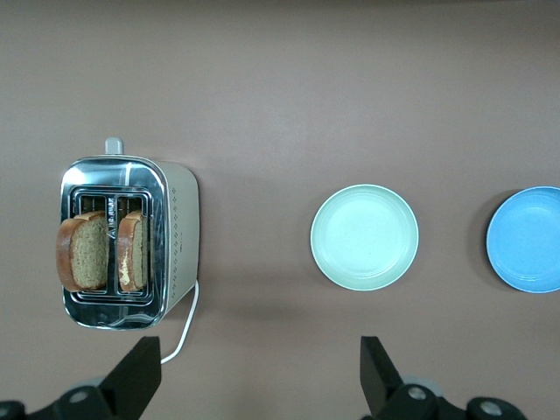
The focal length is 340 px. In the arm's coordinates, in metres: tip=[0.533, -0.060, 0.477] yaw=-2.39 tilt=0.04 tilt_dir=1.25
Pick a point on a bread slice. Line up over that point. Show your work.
Bread slice: at (82, 240)
Going straight down, the gripper lands at: (287, 218)
Error right in the image ~ -0.267 m
Error up in the image ~ 0.003 m
Image right, in the arm's axes = (cos(yaw), sin(yaw)) = (cos(-2.39), sin(-2.39)) = (-0.731, -0.683)
Image up, in the arm's axes = (-sin(yaw), cos(yaw)) = (0.683, -0.731)
Move = error right * image right + error up * image up = -0.267 * (-0.731, -0.683) + 0.003 * (0.683, -0.731) = (0.197, 0.180) m
Goal = tip + move = (0.533, -0.060) + (0.197, 0.180) = (0.730, 0.120) m
Length of the move = sqrt(0.197**2 + 0.180**2) = 0.267 m
Lined up to begin with (within 0.02 m)? 0.267 >= 0.02, so no
